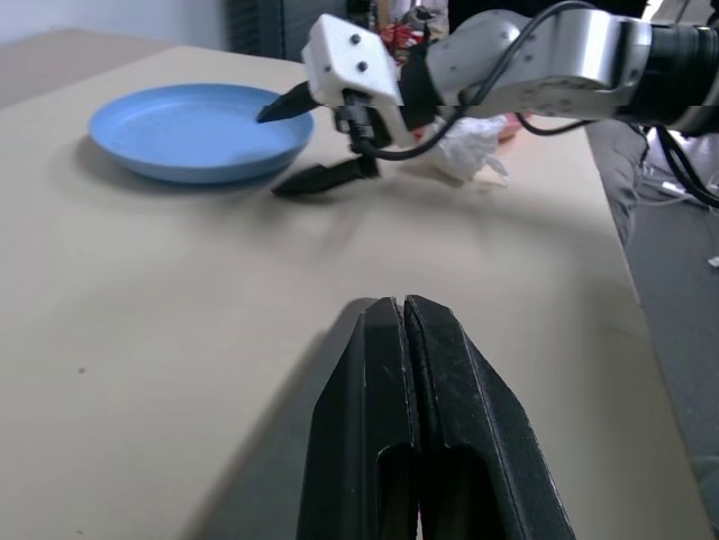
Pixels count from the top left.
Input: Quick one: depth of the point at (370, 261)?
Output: 0.298 m
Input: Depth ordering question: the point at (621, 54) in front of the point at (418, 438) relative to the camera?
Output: nope
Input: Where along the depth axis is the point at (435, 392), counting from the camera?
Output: 0.064 m
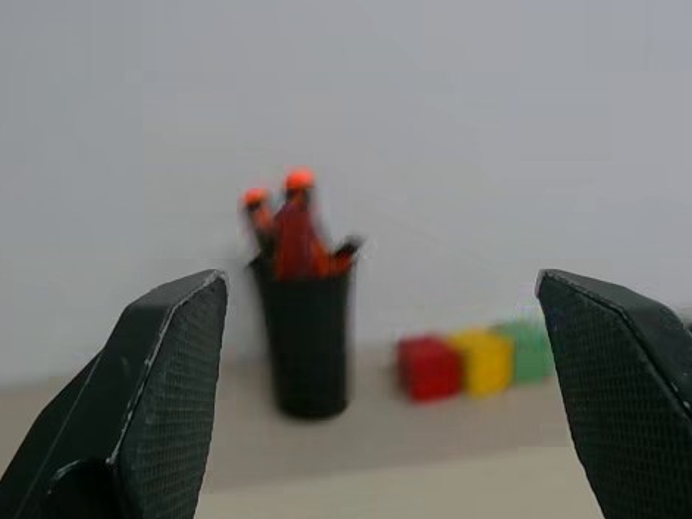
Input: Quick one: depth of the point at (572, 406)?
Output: 0.094 m
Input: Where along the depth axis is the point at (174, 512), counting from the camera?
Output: 0.073 m
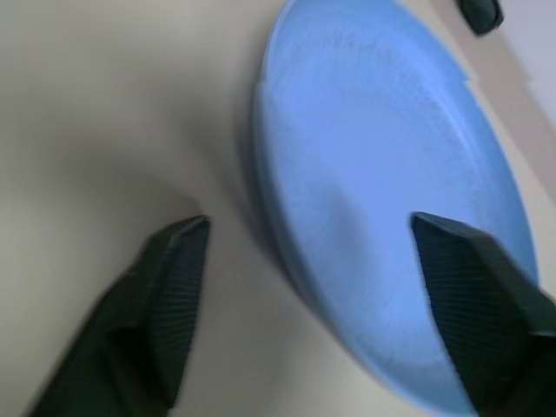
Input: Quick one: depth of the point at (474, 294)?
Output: 0.071 m
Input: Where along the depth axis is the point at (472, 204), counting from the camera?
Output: 0.212 m
